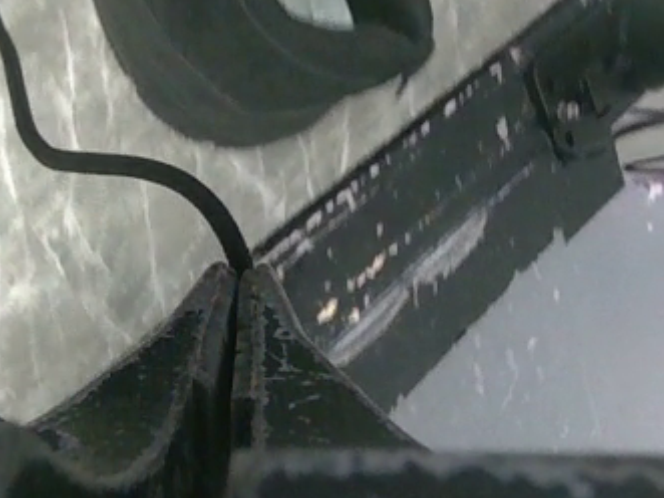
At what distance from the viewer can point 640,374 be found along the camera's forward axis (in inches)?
23.74

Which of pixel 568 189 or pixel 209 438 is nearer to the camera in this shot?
pixel 209 438

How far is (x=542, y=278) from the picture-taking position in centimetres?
52.4

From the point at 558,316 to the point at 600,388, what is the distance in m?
0.071

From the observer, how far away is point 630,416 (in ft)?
1.979

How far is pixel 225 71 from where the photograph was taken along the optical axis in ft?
0.984

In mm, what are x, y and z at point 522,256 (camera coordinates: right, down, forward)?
(109, 3, 509)

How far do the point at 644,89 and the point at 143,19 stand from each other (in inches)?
13.64

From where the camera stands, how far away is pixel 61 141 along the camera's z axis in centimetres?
33.7

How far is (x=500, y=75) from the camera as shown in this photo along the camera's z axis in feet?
1.581

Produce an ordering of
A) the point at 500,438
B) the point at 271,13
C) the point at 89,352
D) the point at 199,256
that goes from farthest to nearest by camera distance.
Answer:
the point at 500,438 → the point at 199,256 → the point at 89,352 → the point at 271,13

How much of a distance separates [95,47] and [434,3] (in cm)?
18.9

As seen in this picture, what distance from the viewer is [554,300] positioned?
1.754ft

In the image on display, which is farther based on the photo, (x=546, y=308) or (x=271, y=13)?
(x=546, y=308)

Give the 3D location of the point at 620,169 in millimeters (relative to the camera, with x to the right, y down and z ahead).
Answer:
(182, -51, 558)

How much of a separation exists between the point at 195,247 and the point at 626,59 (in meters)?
0.296

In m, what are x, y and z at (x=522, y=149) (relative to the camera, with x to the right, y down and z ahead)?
(0.108, -0.057, 0.498)

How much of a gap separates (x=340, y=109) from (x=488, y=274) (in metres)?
0.138

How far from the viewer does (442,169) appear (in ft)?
1.527

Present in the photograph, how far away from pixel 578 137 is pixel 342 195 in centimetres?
17.1

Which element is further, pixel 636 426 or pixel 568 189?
pixel 636 426

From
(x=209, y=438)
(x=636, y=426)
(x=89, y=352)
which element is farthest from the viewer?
(x=636, y=426)

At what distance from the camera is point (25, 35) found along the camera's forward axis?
32.1 centimetres
